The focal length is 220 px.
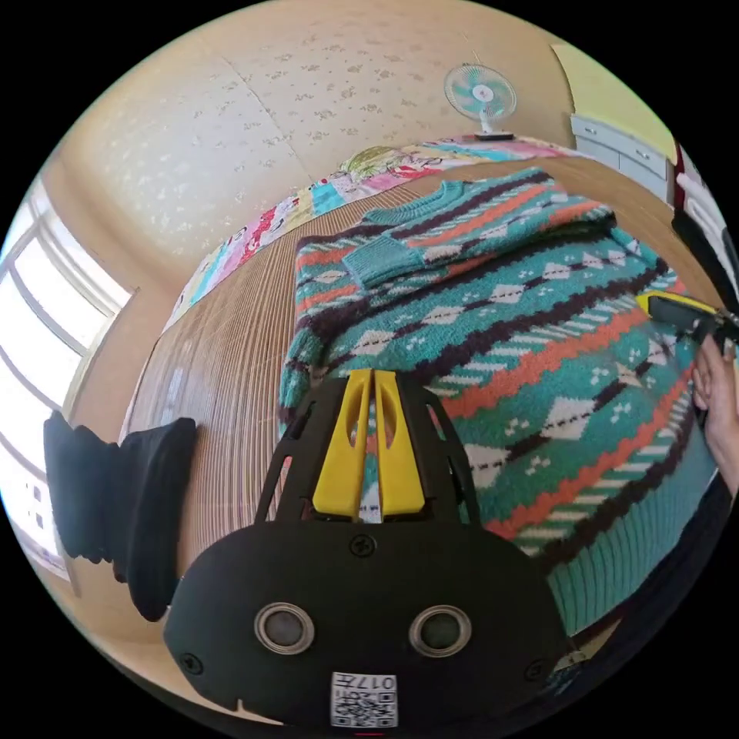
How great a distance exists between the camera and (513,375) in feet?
0.607

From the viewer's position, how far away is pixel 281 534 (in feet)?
0.153

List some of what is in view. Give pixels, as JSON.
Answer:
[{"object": "bamboo mat", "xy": [231, 369]}, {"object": "window", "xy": [47, 308]}, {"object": "small fan", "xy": [481, 94]}, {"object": "patchwork quilt", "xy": [254, 230]}, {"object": "patterned sweater", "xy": [493, 323]}]

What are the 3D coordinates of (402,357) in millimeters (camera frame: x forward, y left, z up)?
(236, -32, 22)

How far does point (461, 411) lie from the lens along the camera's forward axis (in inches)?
7.42

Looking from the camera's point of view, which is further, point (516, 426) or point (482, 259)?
point (482, 259)

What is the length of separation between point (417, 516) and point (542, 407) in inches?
6.80

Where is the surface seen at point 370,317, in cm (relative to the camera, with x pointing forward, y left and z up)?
(28.0, 0.3, 7.9)

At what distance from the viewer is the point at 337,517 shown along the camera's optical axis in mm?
60

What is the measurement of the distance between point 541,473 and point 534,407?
5.9 cm

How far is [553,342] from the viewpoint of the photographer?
0.181m

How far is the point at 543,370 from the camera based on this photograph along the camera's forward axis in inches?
6.88

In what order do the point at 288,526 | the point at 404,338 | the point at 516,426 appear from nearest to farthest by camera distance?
the point at 288,526, the point at 516,426, the point at 404,338

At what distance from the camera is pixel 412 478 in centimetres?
7.1

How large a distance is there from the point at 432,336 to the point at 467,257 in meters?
0.138

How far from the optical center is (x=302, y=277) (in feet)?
1.113

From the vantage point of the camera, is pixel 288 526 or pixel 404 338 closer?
pixel 288 526

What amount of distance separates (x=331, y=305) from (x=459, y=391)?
20.1 centimetres
